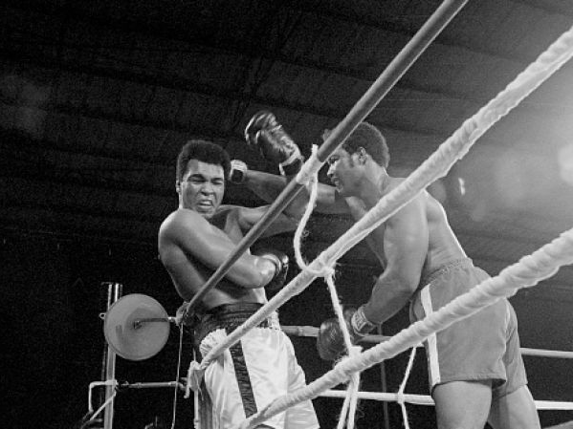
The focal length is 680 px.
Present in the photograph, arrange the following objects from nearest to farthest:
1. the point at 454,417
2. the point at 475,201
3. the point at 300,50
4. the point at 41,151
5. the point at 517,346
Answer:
the point at 454,417
the point at 517,346
the point at 300,50
the point at 41,151
the point at 475,201

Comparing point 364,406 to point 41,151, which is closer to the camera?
point 41,151

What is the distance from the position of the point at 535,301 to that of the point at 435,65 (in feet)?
18.0

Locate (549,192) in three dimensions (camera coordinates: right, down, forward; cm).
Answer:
(307, -26, 784)

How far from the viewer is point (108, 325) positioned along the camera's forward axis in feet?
10.2

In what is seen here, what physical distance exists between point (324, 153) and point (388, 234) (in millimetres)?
569

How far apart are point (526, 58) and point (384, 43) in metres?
1.27

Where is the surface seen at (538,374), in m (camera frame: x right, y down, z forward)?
(3.55, 2.26, 9.49)

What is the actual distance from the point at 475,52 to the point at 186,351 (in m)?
4.56

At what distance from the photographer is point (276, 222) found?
92.9 inches

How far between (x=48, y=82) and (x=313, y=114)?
233 cm

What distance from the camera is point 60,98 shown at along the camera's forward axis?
238 inches

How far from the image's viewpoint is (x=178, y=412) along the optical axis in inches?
304

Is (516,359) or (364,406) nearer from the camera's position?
(516,359)

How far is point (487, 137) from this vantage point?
6964 millimetres

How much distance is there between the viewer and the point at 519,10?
17.4 feet

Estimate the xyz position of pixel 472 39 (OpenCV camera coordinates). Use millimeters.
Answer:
(1553, -1466, 5647)

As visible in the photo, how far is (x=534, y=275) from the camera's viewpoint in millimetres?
770

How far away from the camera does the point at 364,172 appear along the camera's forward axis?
1941 millimetres

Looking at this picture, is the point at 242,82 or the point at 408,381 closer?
the point at 242,82

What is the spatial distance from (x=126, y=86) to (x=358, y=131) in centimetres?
440

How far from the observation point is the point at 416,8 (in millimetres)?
5289

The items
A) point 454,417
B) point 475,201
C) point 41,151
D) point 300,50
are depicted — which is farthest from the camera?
point 475,201
